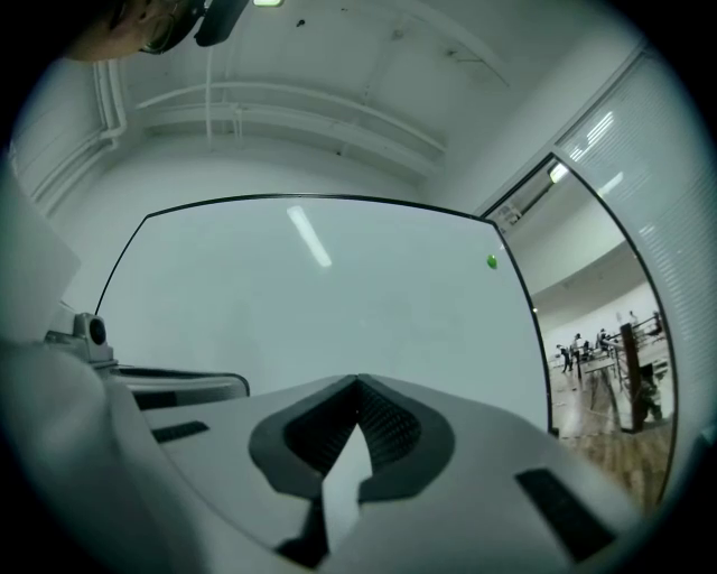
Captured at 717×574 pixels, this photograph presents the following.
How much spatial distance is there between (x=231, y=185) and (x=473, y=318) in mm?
1540

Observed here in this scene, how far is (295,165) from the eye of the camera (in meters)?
1.256

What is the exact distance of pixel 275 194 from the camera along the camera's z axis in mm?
364

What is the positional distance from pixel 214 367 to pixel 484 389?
419 mm

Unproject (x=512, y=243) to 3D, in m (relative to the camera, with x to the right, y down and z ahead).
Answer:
(2.548, -0.737, 2.218)

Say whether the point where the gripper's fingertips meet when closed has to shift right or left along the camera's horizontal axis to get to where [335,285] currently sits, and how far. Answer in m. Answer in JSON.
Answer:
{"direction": "left", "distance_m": 0.033}

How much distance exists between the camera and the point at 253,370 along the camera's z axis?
19.9 cm

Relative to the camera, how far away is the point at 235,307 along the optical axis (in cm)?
23.4

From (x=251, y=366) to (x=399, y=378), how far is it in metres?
0.208

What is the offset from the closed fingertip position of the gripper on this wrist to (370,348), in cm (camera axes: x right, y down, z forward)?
(2.2, 3.3, 12.6)

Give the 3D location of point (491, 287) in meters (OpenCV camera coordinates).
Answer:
(0.278, -0.001, 0.306)

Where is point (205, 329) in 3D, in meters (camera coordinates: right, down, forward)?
(-0.246, 0.066, 0.211)

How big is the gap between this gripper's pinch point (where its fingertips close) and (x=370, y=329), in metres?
0.141

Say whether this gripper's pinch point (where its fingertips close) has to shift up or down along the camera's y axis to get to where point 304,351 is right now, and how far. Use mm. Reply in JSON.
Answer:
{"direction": "down", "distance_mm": 35}

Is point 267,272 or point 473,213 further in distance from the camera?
point 473,213

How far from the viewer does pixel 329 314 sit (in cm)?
24.9

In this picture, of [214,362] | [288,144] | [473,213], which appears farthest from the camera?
[288,144]

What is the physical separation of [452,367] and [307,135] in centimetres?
218.7

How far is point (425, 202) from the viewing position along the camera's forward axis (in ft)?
5.573

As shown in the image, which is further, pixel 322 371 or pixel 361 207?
pixel 361 207

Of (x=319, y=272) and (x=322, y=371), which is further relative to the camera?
(x=319, y=272)

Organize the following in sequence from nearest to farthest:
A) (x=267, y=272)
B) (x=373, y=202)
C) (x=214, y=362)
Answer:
(x=214, y=362), (x=267, y=272), (x=373, y=202)

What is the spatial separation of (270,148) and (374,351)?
1966mm

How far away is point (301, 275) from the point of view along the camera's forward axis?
27.3cm

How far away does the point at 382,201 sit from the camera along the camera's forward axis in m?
0.386

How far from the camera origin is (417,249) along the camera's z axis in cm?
32.6

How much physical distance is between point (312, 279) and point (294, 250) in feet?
0.238
